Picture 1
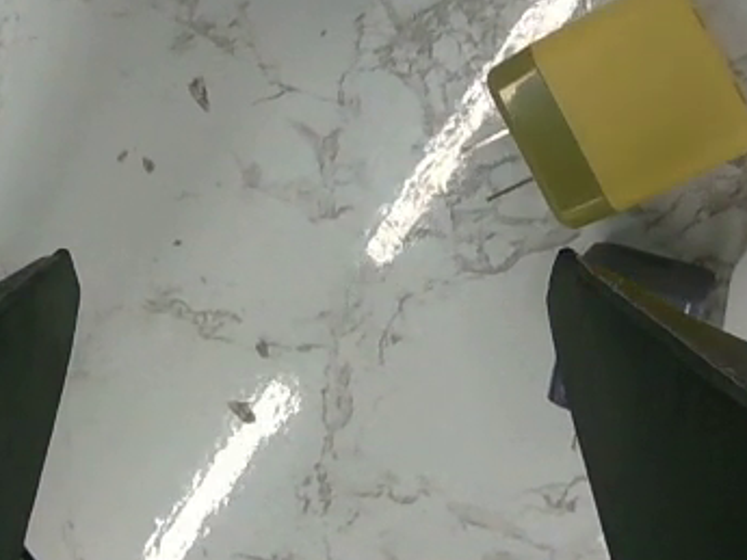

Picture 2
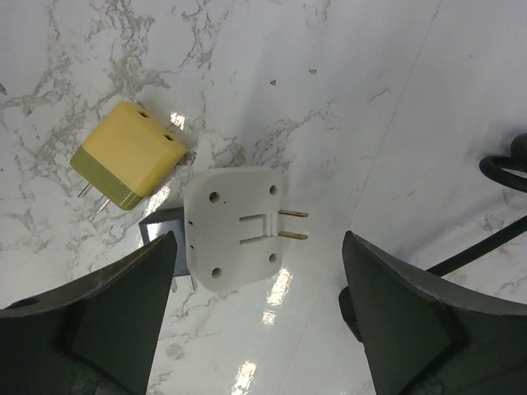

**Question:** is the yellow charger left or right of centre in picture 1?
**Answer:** right

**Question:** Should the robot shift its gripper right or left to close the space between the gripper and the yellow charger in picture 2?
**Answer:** left

